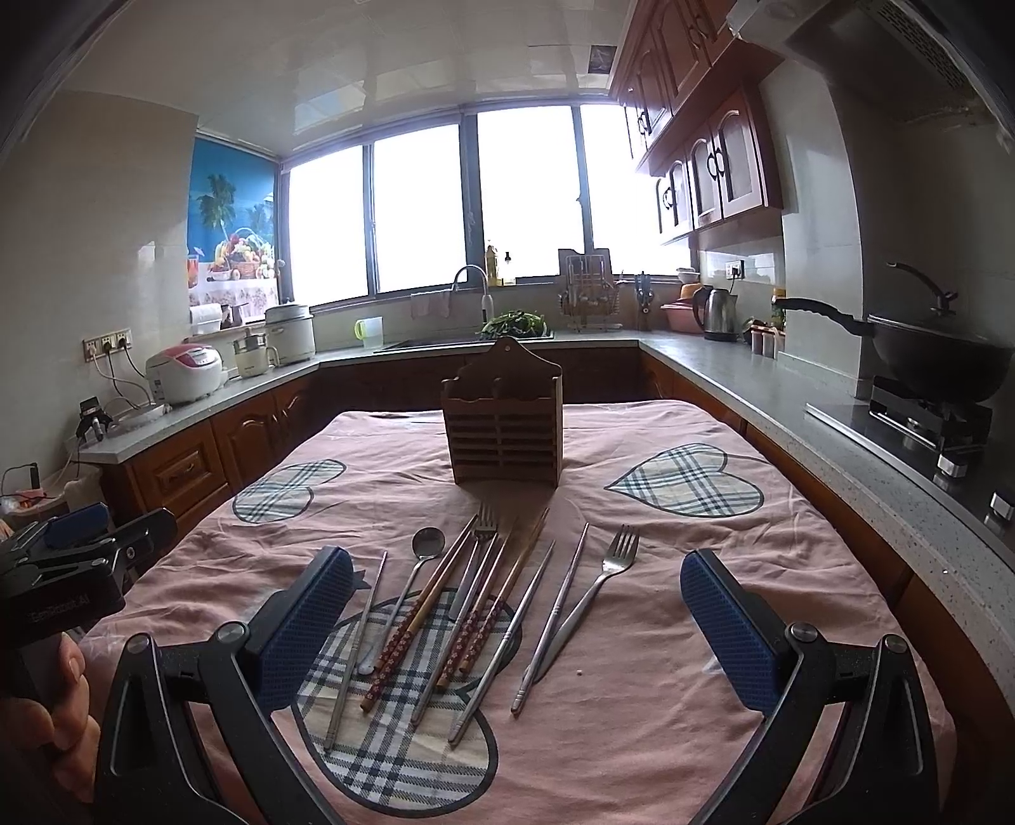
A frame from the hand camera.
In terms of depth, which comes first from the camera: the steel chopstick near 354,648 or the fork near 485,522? the steel chopstick
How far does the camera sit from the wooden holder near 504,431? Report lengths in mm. about 484 millimeters
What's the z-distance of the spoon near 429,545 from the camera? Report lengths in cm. about 37.8 centimeters
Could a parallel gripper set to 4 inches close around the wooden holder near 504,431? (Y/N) N
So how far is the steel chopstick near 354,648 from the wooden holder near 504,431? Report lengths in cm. about 30.8 centimeters
